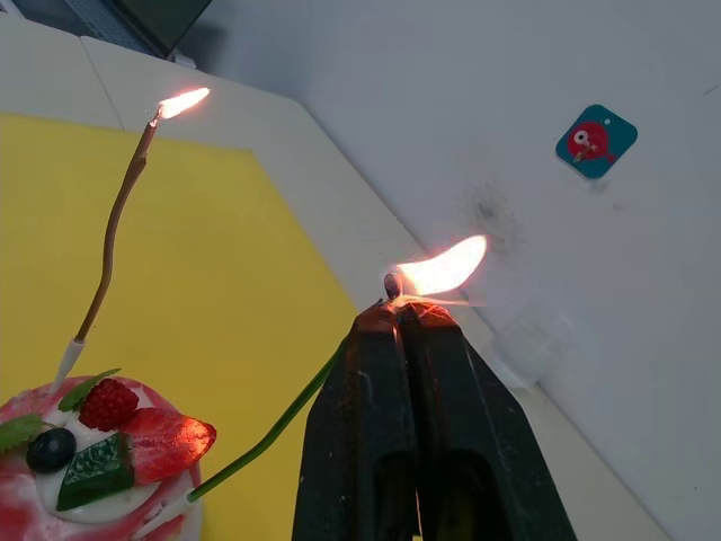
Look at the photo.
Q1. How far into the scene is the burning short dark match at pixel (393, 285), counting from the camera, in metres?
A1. 0.11 m.

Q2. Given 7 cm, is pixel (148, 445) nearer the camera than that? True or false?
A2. False.

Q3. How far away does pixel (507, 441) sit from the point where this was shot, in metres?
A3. 0.06 m.

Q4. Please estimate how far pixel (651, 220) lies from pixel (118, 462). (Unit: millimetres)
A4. 586 mm.

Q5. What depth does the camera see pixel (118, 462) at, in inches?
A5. 6 in.

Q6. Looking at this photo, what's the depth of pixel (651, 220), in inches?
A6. 21 in.

